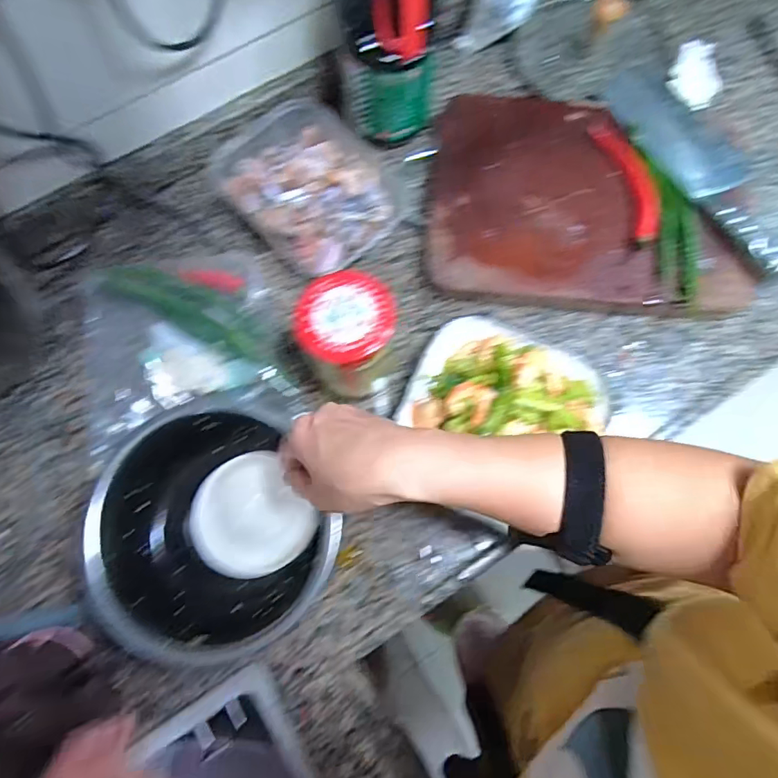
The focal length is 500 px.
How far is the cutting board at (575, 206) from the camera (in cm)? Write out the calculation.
Opposite edges: (423, 244), (753, 278)
Actual span ≈ 39.1 cm
Apparent span = √((753 − 423)² + (278 − 244)²) = 332 px
Distance = focal length × actual span ÷ apparent span = 500 × 39.1 ÷ 332 = 58.9 cm
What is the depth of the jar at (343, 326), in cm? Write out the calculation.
Opposite edges: (349, 269), (348, 399)
Actual span ≈ 12.7 cm
Apparent span = √((349 − 348)² + (399 − 269)²) = 130 px
Distance = focal length × actual span ÷ apparent span = 500 × 12.7 ÷ 130 = 48.8 cm
